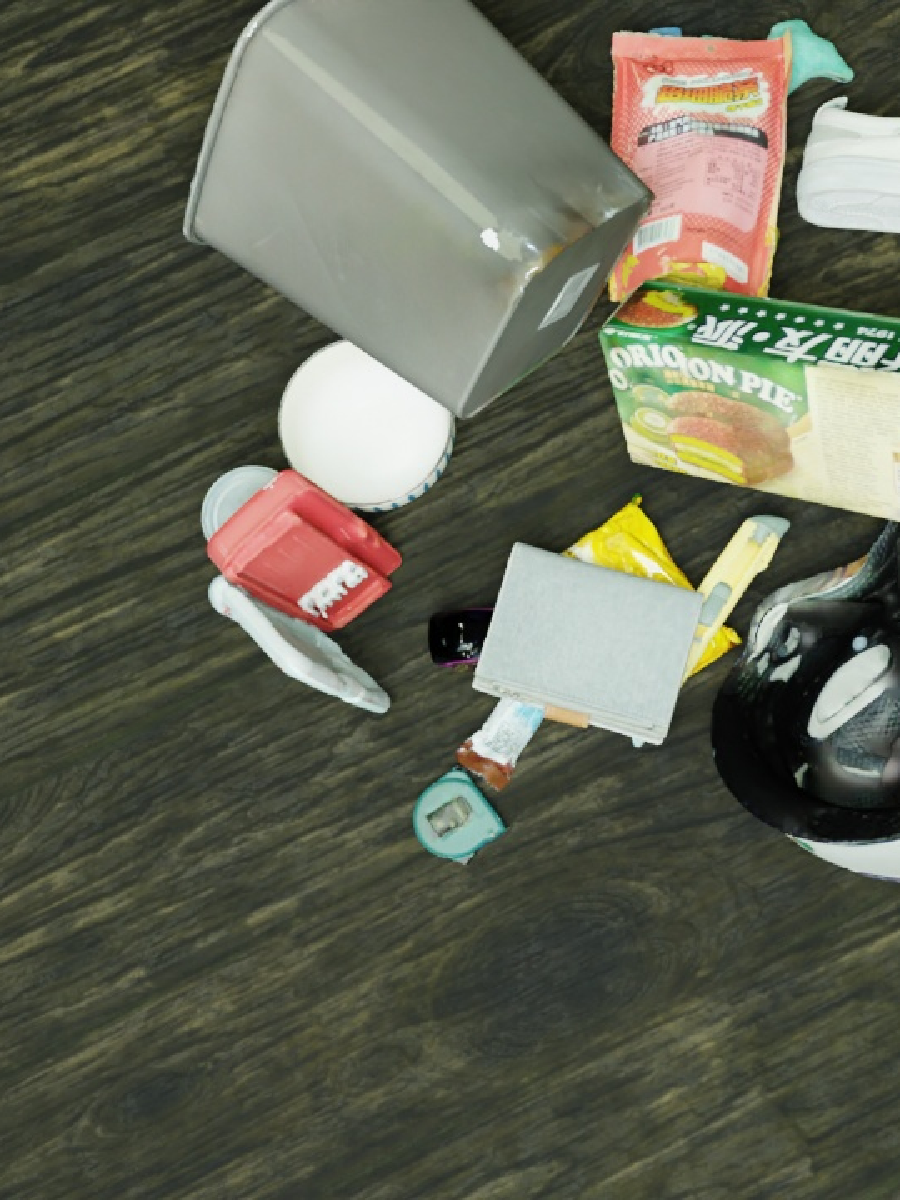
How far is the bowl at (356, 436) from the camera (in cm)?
103.8
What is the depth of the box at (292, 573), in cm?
95.2
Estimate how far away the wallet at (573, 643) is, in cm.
99.0
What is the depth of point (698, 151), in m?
1.012
